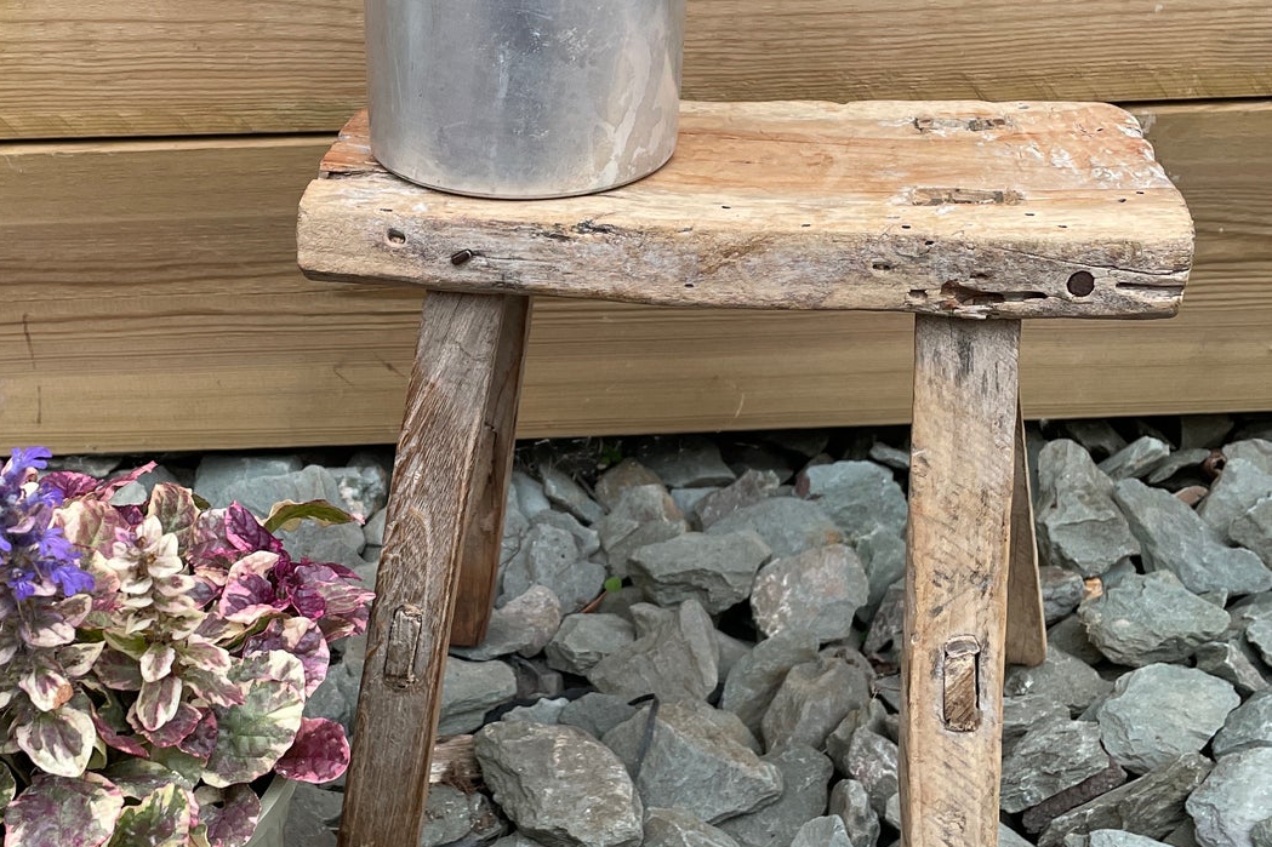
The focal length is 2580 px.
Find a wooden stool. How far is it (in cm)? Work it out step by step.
Pixel: (762, 244)
Edge pixels: (382, 573), (1181, 202)
Size in pixels = √((1181 − 382)² + (573 − 202)²) = 881 px
Real size ≈ 29.8 cm
Distance from the camera = focal length × real size ÷ size in pixels = 2580 × 29.8 ÷ 881 = 87.3 cm
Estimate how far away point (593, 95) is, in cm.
84.6
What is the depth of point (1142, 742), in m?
1.027
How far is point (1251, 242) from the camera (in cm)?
115.9
